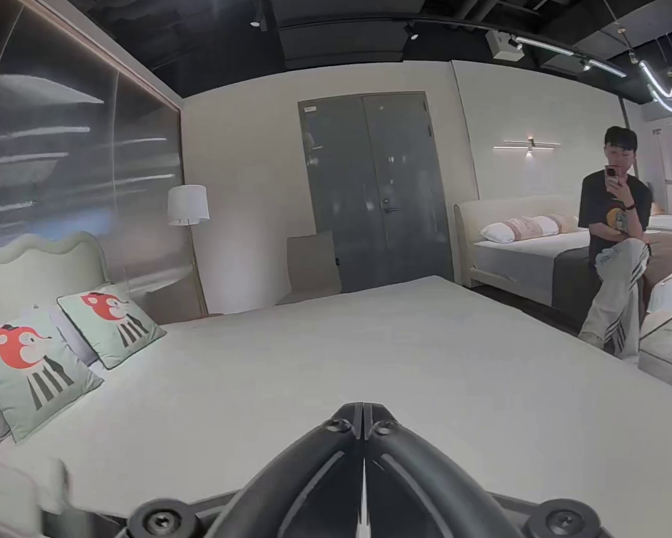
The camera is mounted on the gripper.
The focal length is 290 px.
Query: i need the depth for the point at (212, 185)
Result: 2.88 m
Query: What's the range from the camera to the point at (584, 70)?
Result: 2.54 m
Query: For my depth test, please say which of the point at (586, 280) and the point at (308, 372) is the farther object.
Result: the point at (586, 280)
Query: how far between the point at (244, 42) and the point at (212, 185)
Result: 1.83 m
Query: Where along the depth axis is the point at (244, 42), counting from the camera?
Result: 2.69 m
